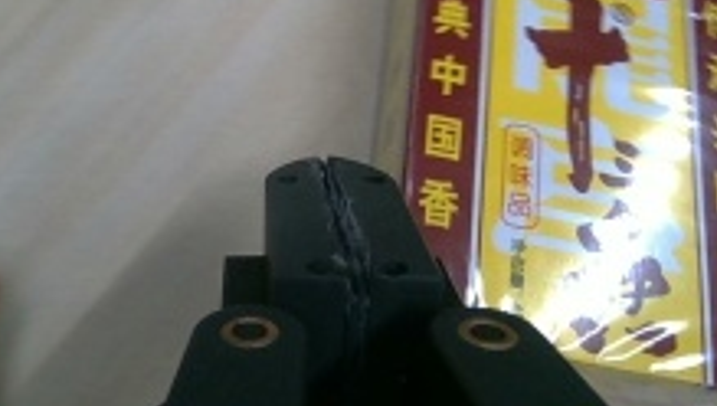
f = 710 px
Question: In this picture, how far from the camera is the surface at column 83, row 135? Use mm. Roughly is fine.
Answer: 123

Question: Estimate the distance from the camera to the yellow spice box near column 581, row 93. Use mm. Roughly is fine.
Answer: 128

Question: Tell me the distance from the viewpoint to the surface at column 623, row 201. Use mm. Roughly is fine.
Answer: 124

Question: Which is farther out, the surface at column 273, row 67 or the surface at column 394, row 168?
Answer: surface at column 273, row 67

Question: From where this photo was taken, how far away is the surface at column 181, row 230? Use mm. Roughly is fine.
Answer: 123

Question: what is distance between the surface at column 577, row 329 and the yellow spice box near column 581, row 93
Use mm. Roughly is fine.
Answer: 40

